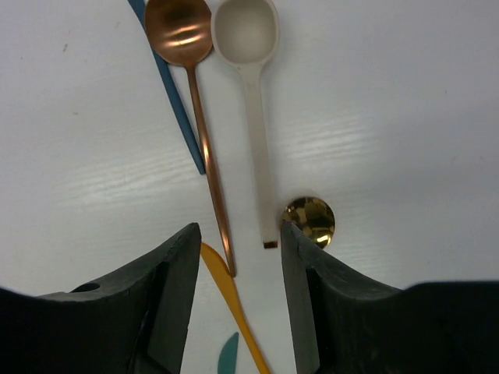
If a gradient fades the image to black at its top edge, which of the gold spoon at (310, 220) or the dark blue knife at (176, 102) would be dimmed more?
The dark blue knife
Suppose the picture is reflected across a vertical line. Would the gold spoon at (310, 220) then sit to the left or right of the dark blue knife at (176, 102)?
Left
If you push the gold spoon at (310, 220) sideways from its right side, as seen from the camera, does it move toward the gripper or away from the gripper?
Toward the gripper
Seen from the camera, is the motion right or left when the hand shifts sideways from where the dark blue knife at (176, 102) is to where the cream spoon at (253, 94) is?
Right
